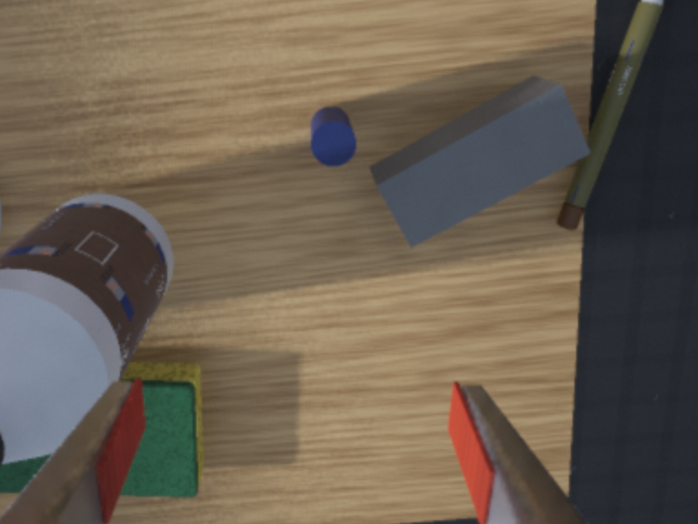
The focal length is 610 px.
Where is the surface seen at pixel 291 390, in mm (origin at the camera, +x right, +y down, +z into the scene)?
(-33, 73, 351)

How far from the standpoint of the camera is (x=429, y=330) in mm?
341

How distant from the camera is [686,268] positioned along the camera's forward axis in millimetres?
335

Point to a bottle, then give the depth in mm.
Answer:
[24, 350], 191 mm

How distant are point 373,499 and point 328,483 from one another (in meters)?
0.031

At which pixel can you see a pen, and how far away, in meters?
(615, 100), 0.288 meters

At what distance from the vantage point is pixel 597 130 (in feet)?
0.966

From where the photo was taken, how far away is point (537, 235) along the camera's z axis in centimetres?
32.3

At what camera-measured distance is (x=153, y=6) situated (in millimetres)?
267

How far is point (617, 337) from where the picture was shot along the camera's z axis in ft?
1.147

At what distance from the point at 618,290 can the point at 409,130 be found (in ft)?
0.479

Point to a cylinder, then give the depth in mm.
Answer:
(331, 137), 253 mm

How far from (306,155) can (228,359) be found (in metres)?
0.124

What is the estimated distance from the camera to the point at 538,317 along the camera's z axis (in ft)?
1.121

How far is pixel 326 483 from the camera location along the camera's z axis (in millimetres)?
378

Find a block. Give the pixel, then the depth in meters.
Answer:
(480, 159), 0.269 meters

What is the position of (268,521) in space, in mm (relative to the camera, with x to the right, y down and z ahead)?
(-51, 163, 387)
